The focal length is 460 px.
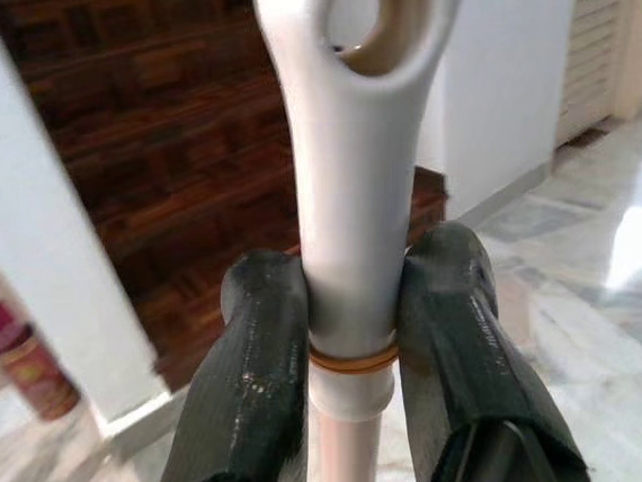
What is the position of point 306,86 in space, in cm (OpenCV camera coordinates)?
(-0.2, -2.2, 6.4)

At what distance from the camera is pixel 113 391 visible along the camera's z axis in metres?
0.900

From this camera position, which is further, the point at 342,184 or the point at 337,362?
the point at 337,362

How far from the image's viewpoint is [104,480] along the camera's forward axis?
0.940 m

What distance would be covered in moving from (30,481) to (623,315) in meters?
1.396

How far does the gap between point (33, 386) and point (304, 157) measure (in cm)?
119.8

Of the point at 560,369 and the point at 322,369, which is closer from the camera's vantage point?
the point at 322,369

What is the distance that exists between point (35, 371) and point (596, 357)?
4.098 feet

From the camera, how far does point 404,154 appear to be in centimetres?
7.5

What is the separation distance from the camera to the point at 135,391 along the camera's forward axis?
3.046 ft

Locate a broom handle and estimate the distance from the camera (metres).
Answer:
(349, 203), 0.076 metres

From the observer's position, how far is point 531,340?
3.562ft

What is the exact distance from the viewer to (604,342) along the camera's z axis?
1.051 m

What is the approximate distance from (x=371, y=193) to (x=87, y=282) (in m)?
0.841

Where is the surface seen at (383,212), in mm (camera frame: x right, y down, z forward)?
(11, -5, 78)

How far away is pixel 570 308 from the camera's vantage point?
1159mm

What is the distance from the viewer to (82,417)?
1082 millimetres

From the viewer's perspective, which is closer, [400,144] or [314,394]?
[400,144]
